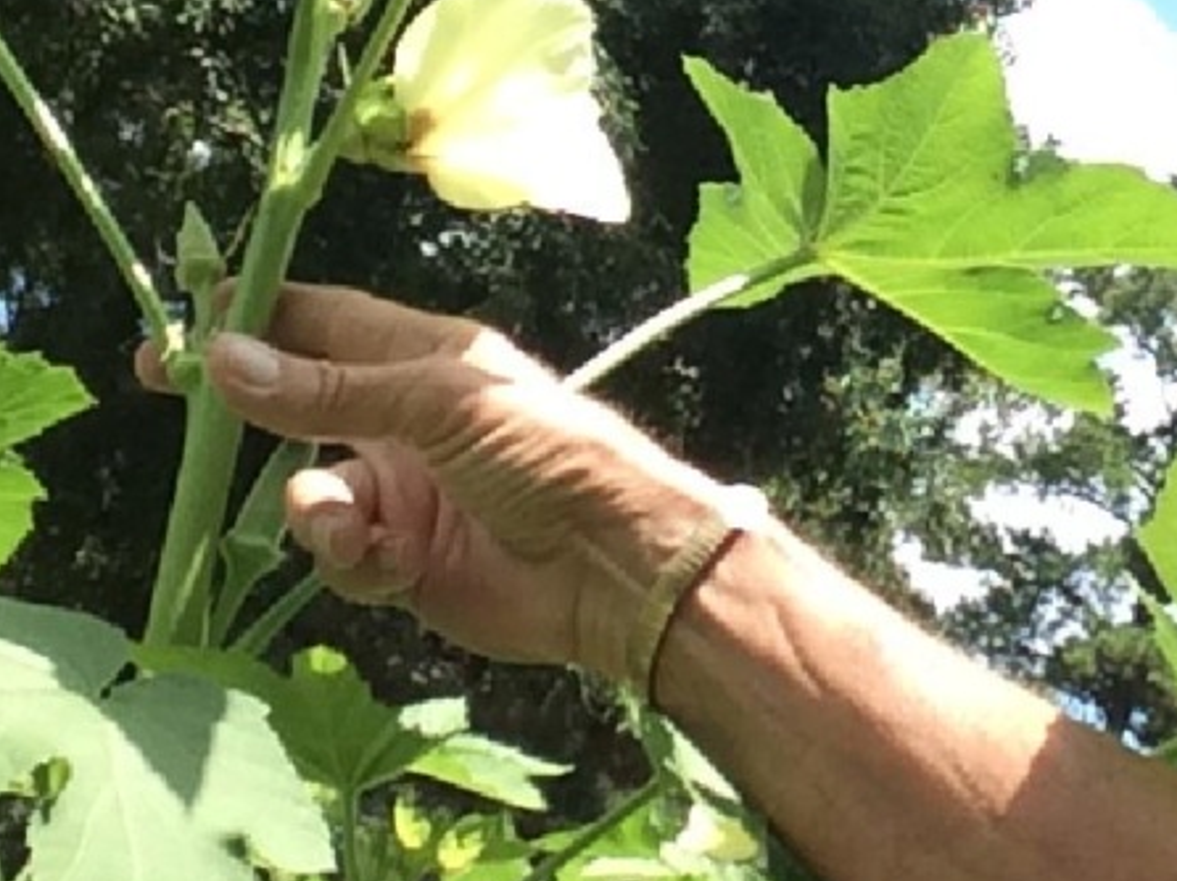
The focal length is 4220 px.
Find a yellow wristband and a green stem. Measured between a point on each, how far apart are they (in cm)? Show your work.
Yellow wristband: pixel (687, 578), depth ~ 116.5 cm
Green stem: pixel (191, 594), depth ~ 114.1 cm
Difference in the image plane ~ 13.3 cm
Depth difference = 116.5 - 114.1 = 2.4 cm
Total distance = sqrt(difference in the image plane**2 + depth difference**2) = sqrt(13.3**2 + 2.4**2) = 13.5 cm
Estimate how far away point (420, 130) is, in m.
1.240
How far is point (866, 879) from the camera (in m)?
1.139
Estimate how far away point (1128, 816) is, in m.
1.139
